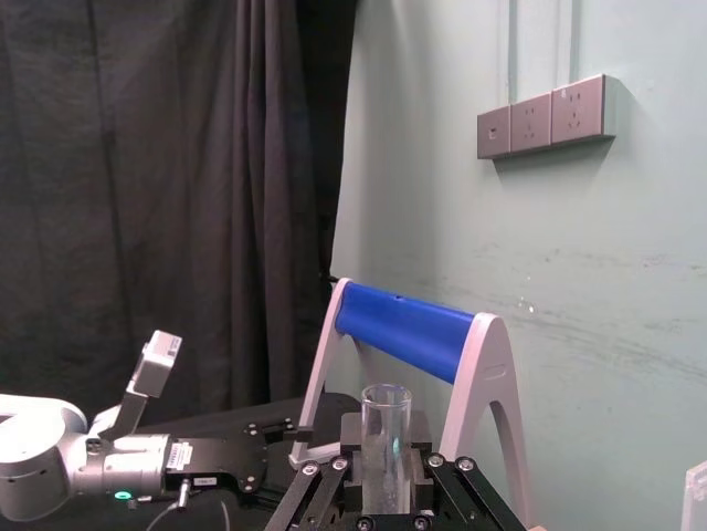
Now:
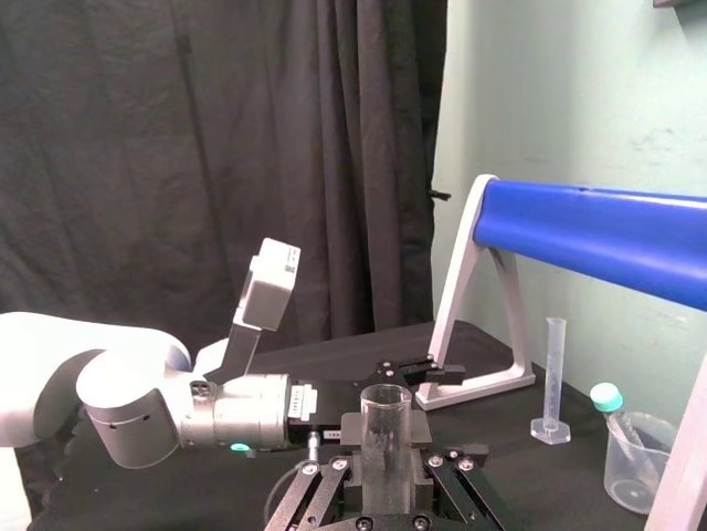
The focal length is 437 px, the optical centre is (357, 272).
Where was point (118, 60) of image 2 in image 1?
[43, 146]
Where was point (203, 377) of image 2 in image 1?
[97, 435]
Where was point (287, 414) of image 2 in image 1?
[165, 465]
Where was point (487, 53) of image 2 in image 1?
[377, 167]
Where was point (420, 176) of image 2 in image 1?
[314, 267]
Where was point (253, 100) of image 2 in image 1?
[171, 190]
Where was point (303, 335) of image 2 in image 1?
[204, 409]
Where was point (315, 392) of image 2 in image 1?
[191, 448]
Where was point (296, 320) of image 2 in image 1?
[198, 393]
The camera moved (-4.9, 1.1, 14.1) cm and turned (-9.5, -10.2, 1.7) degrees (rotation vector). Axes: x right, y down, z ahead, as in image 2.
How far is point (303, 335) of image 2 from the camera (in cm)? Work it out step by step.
In image 1: (204, 409)
Lens distortion: small
Without the rotation = (204, 409) rotated by (9.5, 10.2, -1.7) degrees = (294, 331)
Shift in x = 294 - 303 = -9 px, too small to triangulate
Depth: about 118.0 cm
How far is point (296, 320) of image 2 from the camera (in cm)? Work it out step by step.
In image 1: (198, 393)
Lens distortion: small
Without the rotation = (198, 393) rotated by (9.5, 10.2, -1.7) degrees = (287, 317)
Shift in x = 287 - 296 = -9 px, too small to triangulate
Depth: about 118.1 cm
